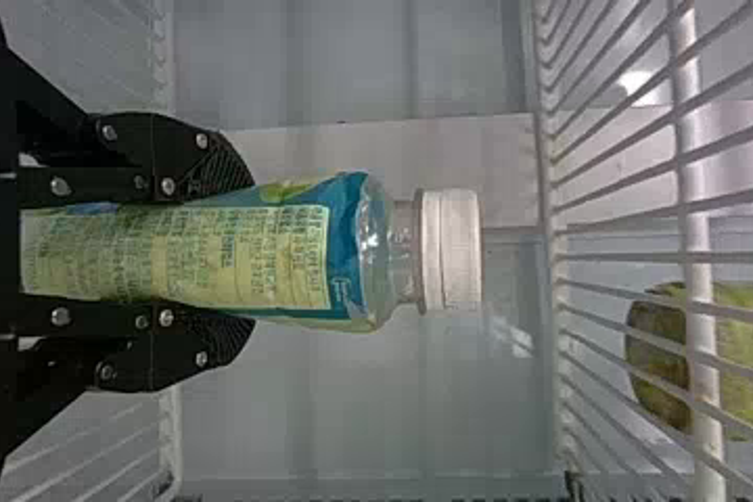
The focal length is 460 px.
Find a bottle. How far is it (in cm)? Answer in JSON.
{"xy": [308, 254], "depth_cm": 13.2}
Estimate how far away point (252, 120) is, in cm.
36.2
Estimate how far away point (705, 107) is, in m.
0.323
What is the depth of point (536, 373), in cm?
33.5
